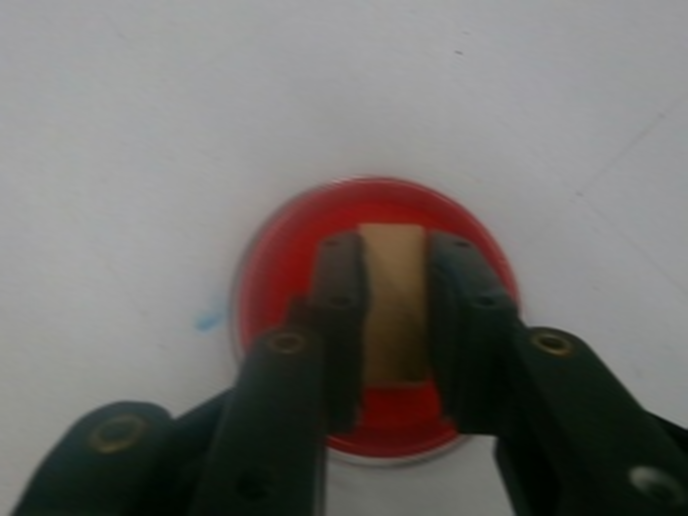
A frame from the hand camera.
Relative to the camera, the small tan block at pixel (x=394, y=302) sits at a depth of 0.10 m.
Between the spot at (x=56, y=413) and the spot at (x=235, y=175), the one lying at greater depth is the spot at (x=235, y=175).
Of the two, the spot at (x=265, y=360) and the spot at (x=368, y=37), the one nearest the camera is the spot at (x=265, y=360).
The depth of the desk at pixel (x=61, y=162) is 0.15 m.
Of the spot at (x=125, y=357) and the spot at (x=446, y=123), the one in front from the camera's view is the spot at (x=125, y=357).
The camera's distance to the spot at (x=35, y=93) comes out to 0.15 m.
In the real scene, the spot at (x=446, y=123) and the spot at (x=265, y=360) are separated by 0.12 m, point to point.
